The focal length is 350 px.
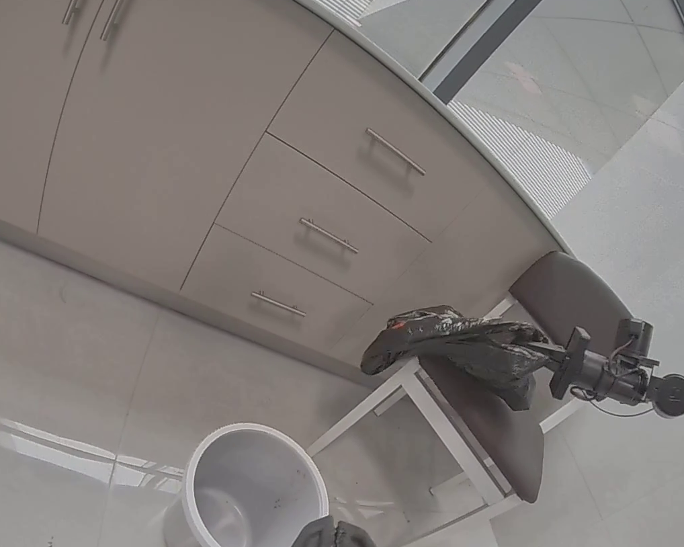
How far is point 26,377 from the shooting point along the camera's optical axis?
511 mm

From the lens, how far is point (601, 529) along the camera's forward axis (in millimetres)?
735

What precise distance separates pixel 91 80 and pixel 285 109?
0.362 meters

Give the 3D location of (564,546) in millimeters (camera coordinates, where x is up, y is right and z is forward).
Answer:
(-852, 755, 790)

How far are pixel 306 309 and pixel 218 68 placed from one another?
1.916 feet

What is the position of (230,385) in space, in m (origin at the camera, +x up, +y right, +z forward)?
(-0.282, -0.291, 0.835)

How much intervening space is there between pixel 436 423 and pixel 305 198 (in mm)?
531

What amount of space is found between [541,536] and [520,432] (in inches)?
26.68

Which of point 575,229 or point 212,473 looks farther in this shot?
point 575,229

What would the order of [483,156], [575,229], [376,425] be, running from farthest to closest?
[575,229] → [376,425] → [483,156]

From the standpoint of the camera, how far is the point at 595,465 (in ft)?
2.841

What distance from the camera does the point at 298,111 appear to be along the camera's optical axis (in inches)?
24.61

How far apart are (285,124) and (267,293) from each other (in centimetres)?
40.2

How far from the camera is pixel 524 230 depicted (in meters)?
0.833

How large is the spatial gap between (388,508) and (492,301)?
67.3 cm

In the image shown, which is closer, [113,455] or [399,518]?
[113,455]

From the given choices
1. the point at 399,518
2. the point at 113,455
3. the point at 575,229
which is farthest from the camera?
the point at 575,229

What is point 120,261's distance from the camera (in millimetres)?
734

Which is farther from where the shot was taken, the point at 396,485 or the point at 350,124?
the point at 396,485

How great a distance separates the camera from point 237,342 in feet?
3.184

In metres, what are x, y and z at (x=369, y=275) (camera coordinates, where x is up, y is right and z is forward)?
(-0.003, 0.069, 0.864)

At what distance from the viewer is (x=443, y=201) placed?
0.770m

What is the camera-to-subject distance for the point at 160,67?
0.536 meters
